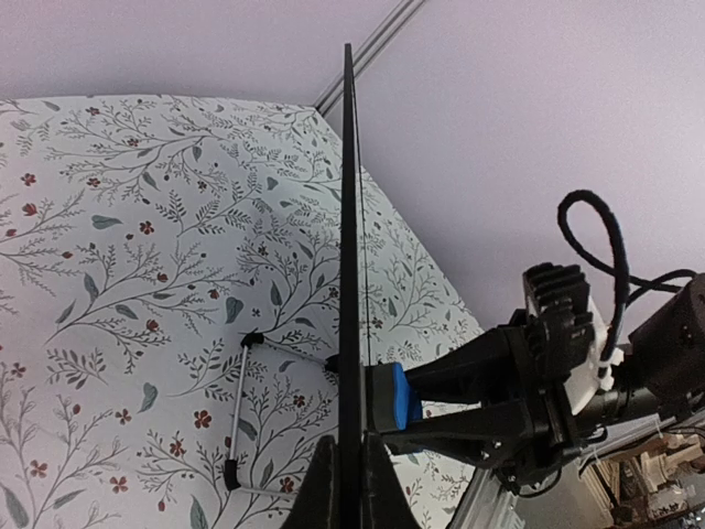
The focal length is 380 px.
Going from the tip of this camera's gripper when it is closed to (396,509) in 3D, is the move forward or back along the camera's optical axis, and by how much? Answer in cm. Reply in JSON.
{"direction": "back", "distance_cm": 3.4}

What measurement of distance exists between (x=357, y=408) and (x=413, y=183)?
70.5 cm

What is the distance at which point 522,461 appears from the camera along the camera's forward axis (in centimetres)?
18.4

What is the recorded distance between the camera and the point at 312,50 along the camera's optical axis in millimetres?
639

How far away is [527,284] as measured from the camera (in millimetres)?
155

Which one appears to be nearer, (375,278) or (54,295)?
(54,295)

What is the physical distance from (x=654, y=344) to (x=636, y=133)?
531 millimetres

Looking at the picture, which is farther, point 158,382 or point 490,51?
point 490,51

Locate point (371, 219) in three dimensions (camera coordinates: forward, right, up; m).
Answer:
(0.649, 0.039, 0.069)

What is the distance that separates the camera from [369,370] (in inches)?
8.03

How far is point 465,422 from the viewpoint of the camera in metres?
0.182

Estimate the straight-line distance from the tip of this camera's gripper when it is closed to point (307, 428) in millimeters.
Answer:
276

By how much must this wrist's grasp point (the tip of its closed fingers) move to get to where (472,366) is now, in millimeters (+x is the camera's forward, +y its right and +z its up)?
(116, 73, -12)

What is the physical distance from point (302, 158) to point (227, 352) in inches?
15.21

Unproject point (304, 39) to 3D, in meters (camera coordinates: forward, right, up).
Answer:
(0.597, -0.081, 0.398)

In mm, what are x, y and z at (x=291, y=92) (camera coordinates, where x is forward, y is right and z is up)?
(717, -119, 345)

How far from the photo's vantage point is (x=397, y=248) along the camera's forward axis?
649 mm

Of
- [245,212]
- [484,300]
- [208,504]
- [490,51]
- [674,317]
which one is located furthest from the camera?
[484,300]

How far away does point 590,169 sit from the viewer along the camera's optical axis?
557mm

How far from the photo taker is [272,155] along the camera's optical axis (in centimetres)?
56.9

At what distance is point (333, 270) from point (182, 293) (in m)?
0.219

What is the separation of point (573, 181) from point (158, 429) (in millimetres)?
700

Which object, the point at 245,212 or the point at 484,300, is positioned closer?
the point at 245,212

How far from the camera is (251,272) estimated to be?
411mm

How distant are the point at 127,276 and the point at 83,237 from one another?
59 millimetres

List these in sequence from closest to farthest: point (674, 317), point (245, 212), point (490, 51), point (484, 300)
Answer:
point (674, 317), point (245, 212), point (490, 51), point (484, 300)

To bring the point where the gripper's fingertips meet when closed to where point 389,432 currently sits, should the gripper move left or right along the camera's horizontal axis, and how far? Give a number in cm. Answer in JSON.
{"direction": "right", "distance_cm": 2.1}
